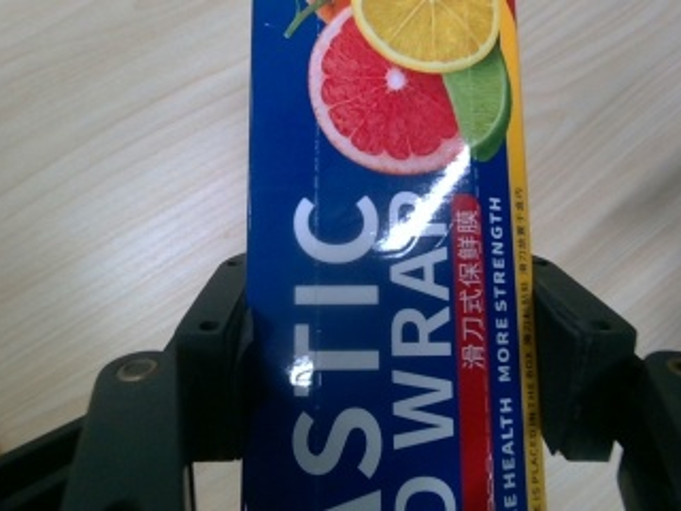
quick q: the long blue cardboard plastic-wrap box at (379, 265) under 10 centimetres from the cam?
yes
Quick one: depth of the point at (592, 26)?
about 31.0 centimetres
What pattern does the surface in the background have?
Pale wood grain
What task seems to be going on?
Gripping a box
What's the depth to the point at (613, 37)?
about 31.3 centimetres
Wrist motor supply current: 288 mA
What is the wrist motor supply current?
The wrist motor supply current is 288 mA.
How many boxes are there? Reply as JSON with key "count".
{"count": 1}
